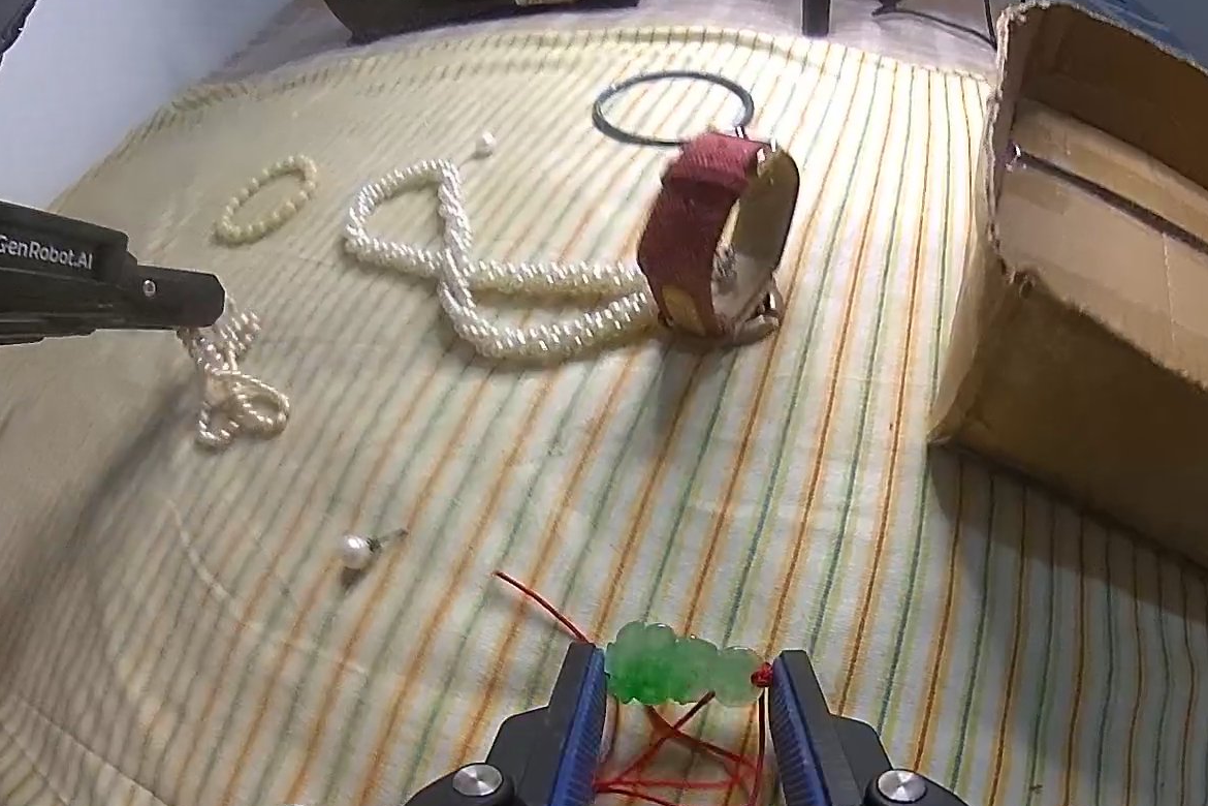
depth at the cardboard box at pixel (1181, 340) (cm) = 17
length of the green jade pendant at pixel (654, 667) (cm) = 3
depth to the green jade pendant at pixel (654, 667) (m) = 0.12
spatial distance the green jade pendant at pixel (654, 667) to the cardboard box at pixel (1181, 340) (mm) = 208
